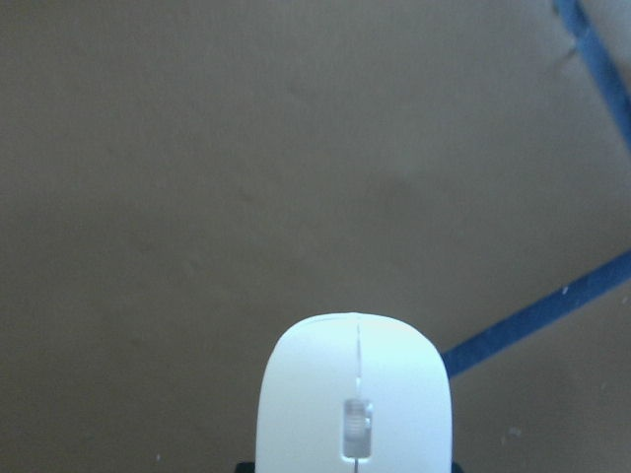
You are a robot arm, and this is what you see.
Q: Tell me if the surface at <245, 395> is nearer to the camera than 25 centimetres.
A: yes
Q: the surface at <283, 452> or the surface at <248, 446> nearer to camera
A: the surface at <283, 452>
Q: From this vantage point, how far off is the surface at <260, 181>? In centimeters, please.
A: approx. 17.5 centimetres
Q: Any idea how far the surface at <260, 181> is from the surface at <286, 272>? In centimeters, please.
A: approx. 3.6 centimetres
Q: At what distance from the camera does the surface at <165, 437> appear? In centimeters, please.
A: approx. 17.1 centimetres
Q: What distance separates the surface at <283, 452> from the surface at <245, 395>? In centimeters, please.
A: approx. 6.4 centimetres
